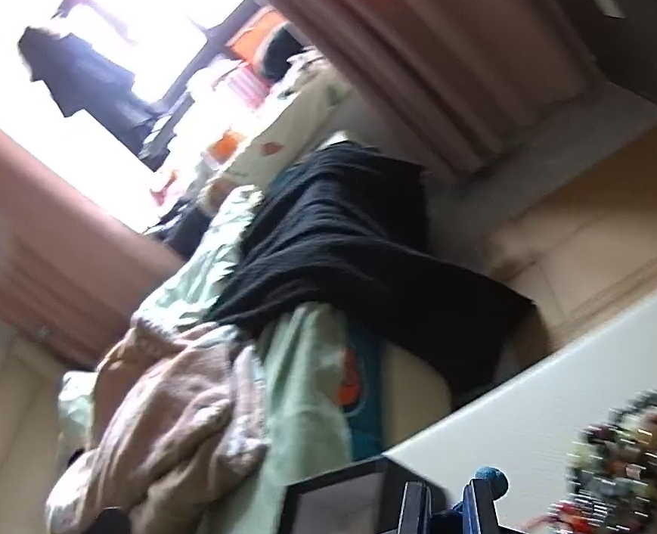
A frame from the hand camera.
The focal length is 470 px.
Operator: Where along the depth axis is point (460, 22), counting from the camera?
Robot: Around 127.2 centimetres.
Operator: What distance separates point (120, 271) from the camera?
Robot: It's 187.8 centimetres away.
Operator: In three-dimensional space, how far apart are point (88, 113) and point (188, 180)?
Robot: About 67.9 centimetres.
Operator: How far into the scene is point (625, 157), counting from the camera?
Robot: 101.1 centimetres, roughly.
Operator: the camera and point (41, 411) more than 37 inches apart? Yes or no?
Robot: yes
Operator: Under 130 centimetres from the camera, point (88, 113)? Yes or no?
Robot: no
